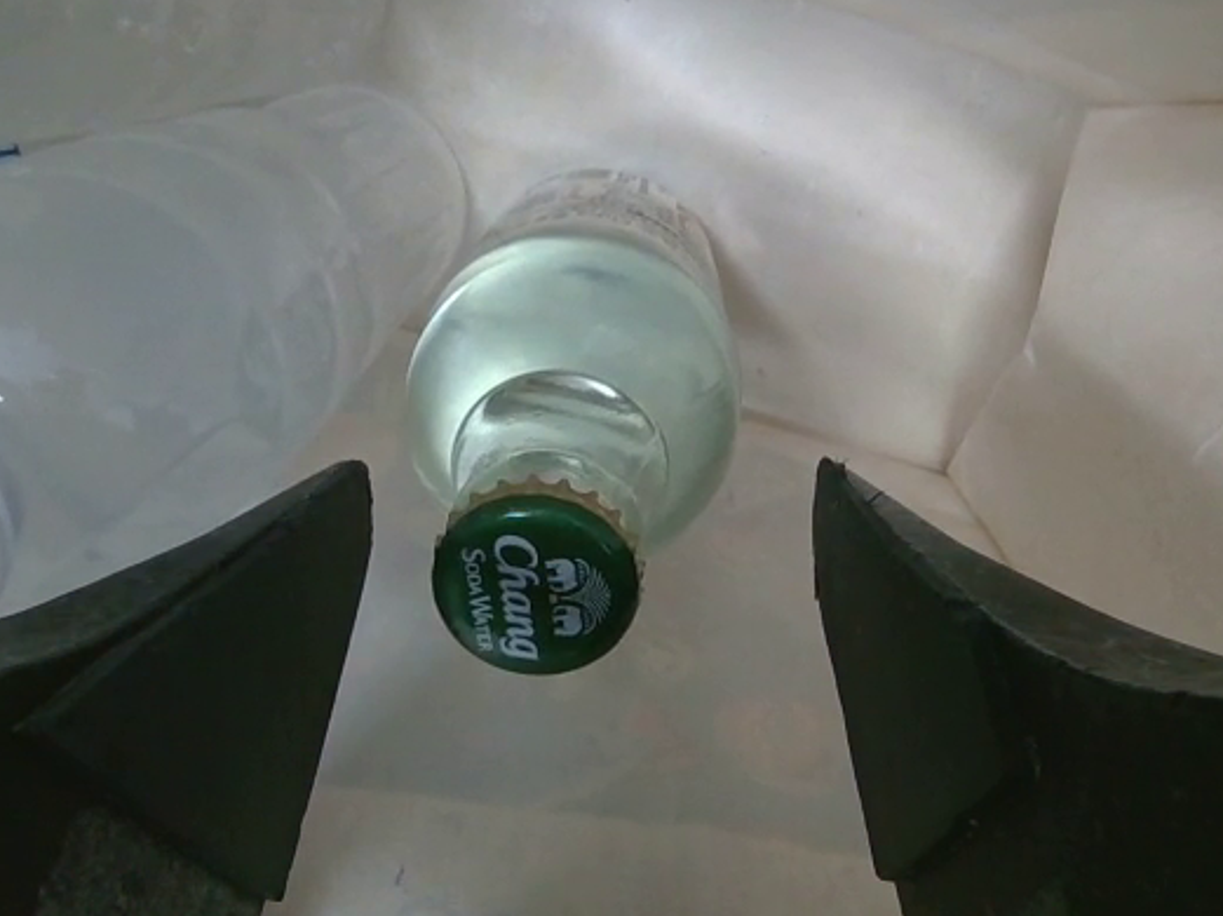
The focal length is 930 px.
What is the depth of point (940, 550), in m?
0.104
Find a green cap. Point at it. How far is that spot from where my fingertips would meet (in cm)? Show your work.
Where the fingertips would meet: pixel (585, 485), depth ≈ 14.9 cm
Green cap: pixel (536, 574), depth ≈ 11.7 cm
Ahead = object depth − fingertip depth = 11.7 − 14.9 = -3.2 cm
Right of the fingertips ≈ -0.5 cm
Down from the fingertips ≈ 0.7 cm
Straight-line distance = √(ahead² + right² + down²) = √((-3.2)² + (-0.5)² + 0.7²) = 3.3 cm
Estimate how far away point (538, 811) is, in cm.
14.7
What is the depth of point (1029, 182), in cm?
25.8
